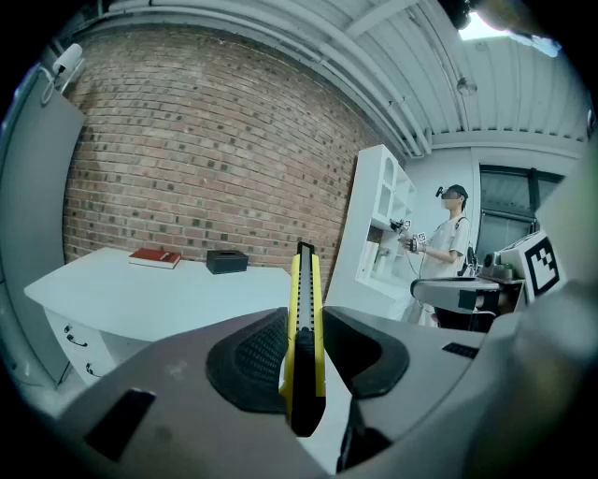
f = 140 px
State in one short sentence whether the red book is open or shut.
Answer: The red book is shut.
What's the camera depth reading for the spot at 173,244? Roughly is fine. Use a full sentence.
Answer: The camera depth at the spot at 173,244 is 64 cm.
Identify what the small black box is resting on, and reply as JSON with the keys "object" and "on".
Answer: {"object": "small black box", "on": "white desk"}
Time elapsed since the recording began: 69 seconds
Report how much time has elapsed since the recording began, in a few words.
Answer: 69 seconds
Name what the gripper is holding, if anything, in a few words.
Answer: A yellow and black utility knife
depth of the yellow utility knife at 306,314
Roughly is fine. Use a full sentence.
Answer: The yellow utility knife at 306,314 has a depth from the camera of 10 cm.
